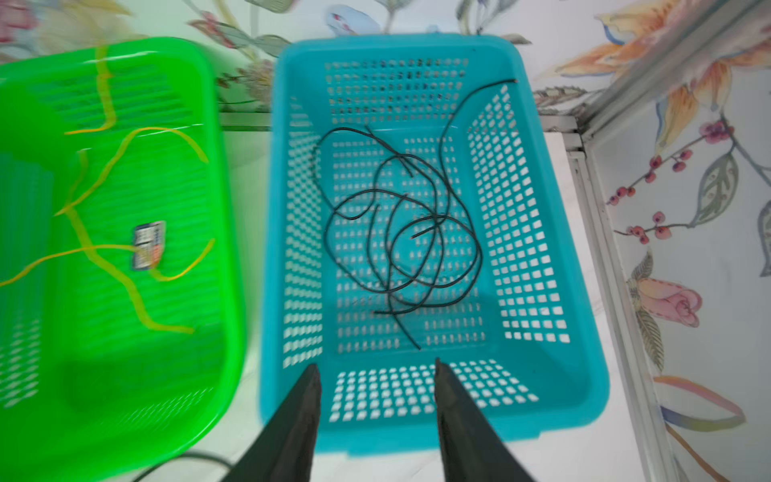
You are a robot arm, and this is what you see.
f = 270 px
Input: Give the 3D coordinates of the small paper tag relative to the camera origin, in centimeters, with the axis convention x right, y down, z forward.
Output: (-27.3, 0.3, 32.2)
